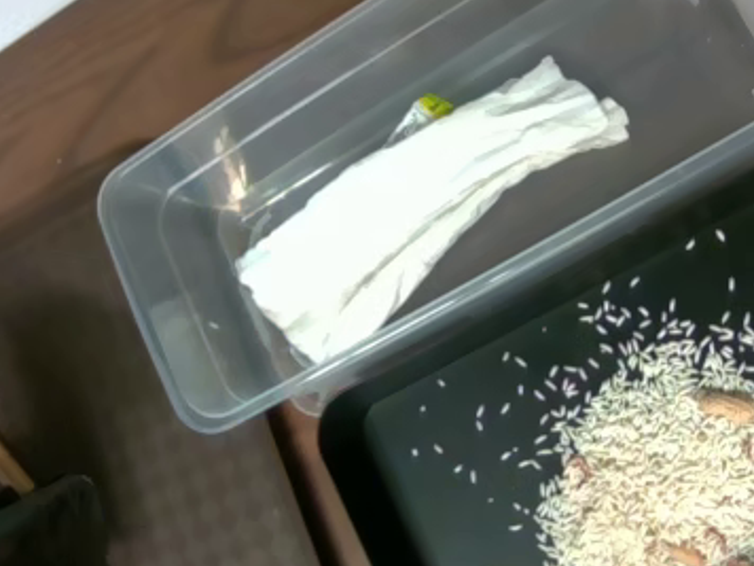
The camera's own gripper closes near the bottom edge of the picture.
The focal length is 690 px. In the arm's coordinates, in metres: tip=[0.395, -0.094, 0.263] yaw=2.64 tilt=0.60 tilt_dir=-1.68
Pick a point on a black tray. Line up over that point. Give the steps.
Black tray: pixel (433, 518)
Going straight down, the gripper lands at: (571, 421)
Offset right in the picture ≈ -0.073 m
Offset up in the picture ≈ -0.052 m
Picture right, in the arm's axes = (cos(yaw), sin(yaw)) = (cos(2.64), sin(2.64)) = (-0.877, 0.481)
Picture up, in the arm's axes = (-sin(yaw), cos(yaw)) = (-0.481, -0.877)
Move = offset right · picture right + offset up · picture up = -0.073 · (-0.877, 0.481) + (-0.052) · (-0.481, -0.877) = (0.089, 0.010) m
Target = tip + move = (0.395, -0.094) + (0.089, 0.010) = (0.484, -0.084) m
Distance to move = √(0.089² + 0.010²) = 0.090 m
Lined up already (within 0.02 m)? 0.090 ≥ 0.02, so no
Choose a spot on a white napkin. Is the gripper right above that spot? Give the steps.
White napkin: pixel (335, 270)
Going straight down, the gripper lands at: (571, 421)
Offset right in the picture ≈ -0.113 m
Offset up in the picture ≈ 0.076 m
Picture right, in the arm's axes = (cos(yaw), sin(yaw)) = (cos(2.64), sin(2.64)) = (-0.877, 0.481)
Picture up, in the arm's axes = (-sin(yaw), cos(yaw)) = (-0.481, -0.877)
Move = offset right · picture right + offset up · picture up = -0.113 · (-0.877, 0.481) + 0.076 · (-0.481, -0.877) = (0.063, -0.121) m
Target = tip + move = (0.395, -0.094) + (0.063, -0.121) = (0.458, -0.215) m
Distance to move = √(0.063² + (-0.121)²) = 0.136 m
Lined up (within 0.02 m)? 0.136 ≥ 0.02, so no
